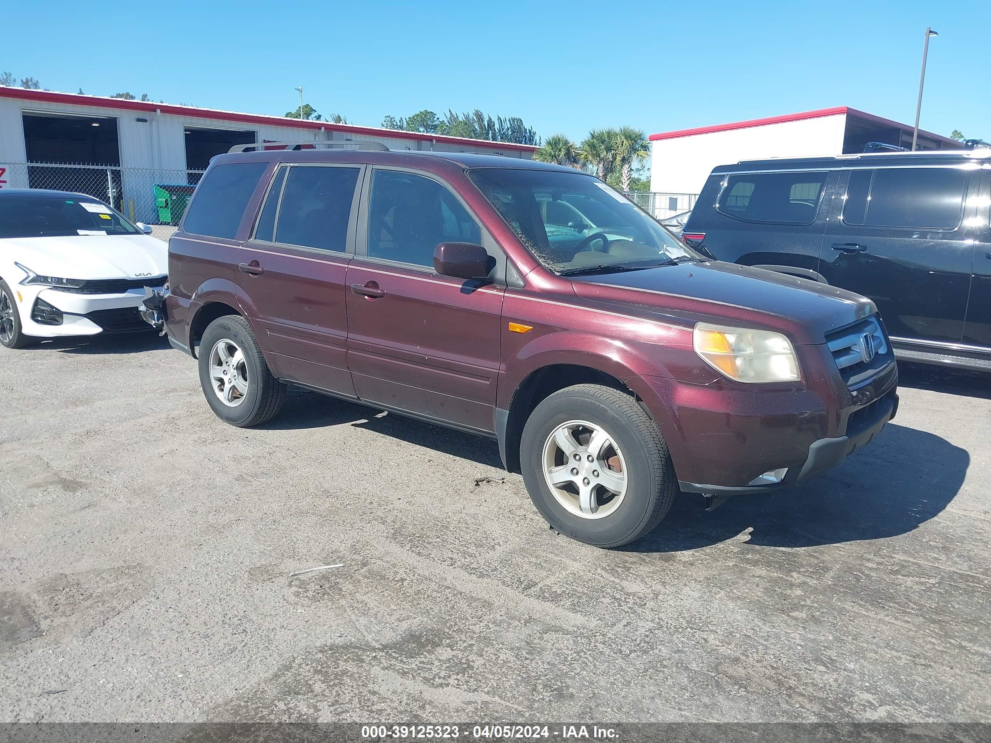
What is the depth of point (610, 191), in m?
5.352
